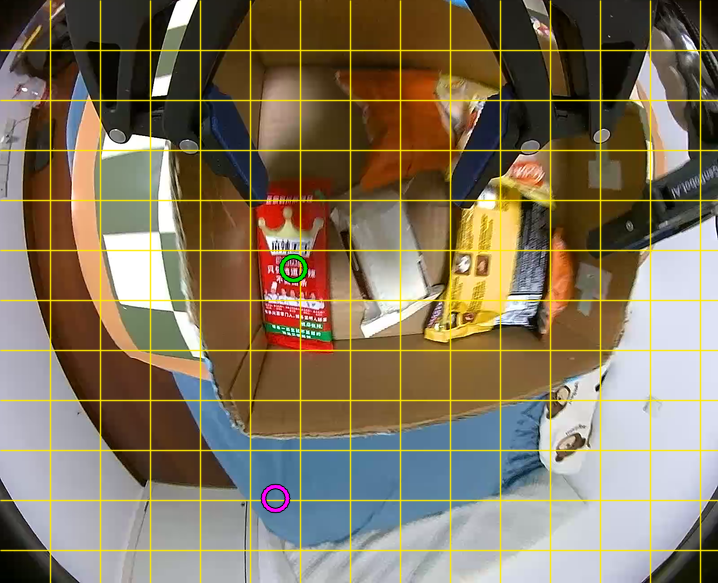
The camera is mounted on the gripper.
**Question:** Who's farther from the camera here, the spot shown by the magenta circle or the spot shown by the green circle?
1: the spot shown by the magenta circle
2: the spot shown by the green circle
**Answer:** 1

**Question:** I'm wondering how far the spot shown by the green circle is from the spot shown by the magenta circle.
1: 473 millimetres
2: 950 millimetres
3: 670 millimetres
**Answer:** 2

